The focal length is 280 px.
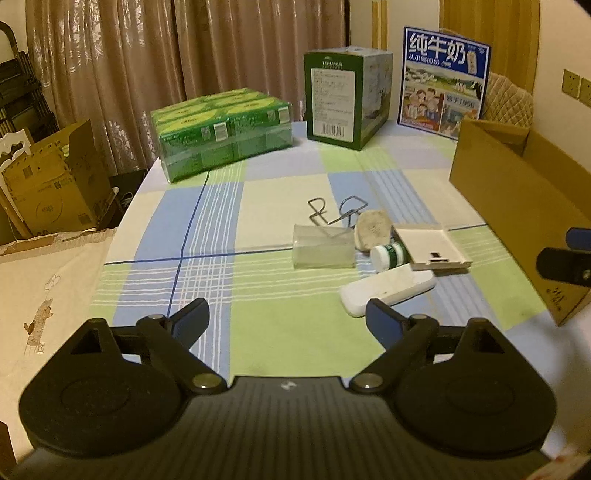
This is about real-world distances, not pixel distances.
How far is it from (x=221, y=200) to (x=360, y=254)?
23.5 cm

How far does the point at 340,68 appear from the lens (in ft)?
1.49

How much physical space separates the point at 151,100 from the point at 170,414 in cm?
164.6

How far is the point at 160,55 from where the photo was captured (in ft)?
3.71

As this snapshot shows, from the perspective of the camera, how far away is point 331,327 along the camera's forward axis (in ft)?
0.86

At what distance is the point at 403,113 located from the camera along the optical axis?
648mm

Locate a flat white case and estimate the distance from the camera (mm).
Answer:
[430, 246], 323 mm

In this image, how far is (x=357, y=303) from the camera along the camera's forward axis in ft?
0.87

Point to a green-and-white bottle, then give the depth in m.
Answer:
[390, 256], 0.295 m

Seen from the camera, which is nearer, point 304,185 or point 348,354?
point 348,354

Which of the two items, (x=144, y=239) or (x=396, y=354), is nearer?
(x=396, y=354)

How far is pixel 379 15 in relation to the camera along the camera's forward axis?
0.77 meters

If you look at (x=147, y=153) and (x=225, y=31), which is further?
(x=147, y=153)

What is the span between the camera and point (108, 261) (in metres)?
0.34

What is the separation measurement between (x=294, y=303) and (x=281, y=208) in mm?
169

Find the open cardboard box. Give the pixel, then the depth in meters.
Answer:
(517,207), 0.282 meters

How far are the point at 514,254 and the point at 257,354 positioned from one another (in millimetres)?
373

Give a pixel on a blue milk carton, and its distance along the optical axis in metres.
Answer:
(443, 81), 0.530 metres

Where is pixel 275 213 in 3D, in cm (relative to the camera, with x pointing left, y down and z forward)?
(1.8, -3.0, 40.2)

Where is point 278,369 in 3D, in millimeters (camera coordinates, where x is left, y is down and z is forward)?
(8, 122, 229)

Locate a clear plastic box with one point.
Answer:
(323,246)

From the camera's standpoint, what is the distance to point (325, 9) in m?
1.09

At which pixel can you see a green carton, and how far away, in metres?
(344, 96), 0.486 metres
